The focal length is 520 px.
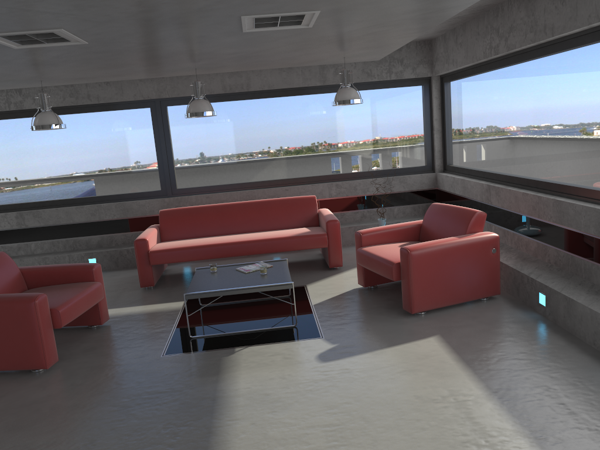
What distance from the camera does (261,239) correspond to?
257 inches

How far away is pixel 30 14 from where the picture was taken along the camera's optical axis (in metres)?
3.14

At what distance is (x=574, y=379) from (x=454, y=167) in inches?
186

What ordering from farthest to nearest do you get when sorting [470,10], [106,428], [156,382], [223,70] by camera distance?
[223,70]
[470,10]
[156,382]
[106,428]

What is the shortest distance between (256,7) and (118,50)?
1.71m

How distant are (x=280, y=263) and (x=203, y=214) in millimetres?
2072

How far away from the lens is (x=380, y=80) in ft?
26.2

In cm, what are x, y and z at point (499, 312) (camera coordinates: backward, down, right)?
(-483, 81, 186)

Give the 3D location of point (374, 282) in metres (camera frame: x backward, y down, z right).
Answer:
(-5.82, 0.64, 0.84)

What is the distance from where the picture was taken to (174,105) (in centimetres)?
785

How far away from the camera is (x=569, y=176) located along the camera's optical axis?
5.04m

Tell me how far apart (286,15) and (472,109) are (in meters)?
4.17

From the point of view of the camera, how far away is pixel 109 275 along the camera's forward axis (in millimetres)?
7497

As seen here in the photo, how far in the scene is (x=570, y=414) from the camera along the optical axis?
3.14m

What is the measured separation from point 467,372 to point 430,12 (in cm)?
276

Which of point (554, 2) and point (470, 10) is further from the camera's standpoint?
point (470, 10)

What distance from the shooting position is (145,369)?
4272 millimetres

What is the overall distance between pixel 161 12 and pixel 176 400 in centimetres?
265

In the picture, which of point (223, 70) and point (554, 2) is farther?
point (223, 70)

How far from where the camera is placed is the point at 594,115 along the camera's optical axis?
4586 mm

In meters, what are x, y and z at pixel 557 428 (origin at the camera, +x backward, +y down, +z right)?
(-3.01, 1.18, 1.49)

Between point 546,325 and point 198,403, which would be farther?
point 546,325

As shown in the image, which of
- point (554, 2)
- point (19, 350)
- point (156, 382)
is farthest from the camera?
point (554, 2)
